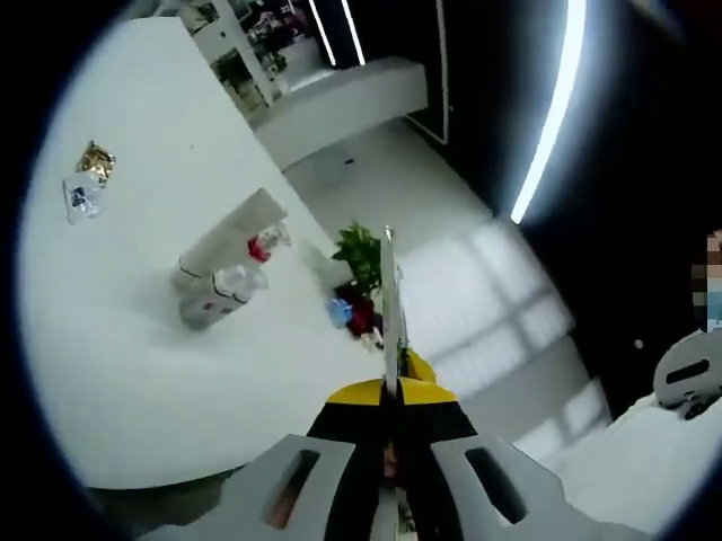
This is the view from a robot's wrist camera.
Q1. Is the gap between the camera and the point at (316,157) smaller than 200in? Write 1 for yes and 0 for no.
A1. 1

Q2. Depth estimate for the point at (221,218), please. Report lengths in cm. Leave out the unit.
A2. 40.8

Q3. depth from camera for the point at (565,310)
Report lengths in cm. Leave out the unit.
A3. 206.2

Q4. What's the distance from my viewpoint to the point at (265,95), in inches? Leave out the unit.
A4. 63.1

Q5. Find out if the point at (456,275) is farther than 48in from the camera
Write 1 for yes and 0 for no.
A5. 1

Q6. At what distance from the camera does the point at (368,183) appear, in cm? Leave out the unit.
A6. 290.1

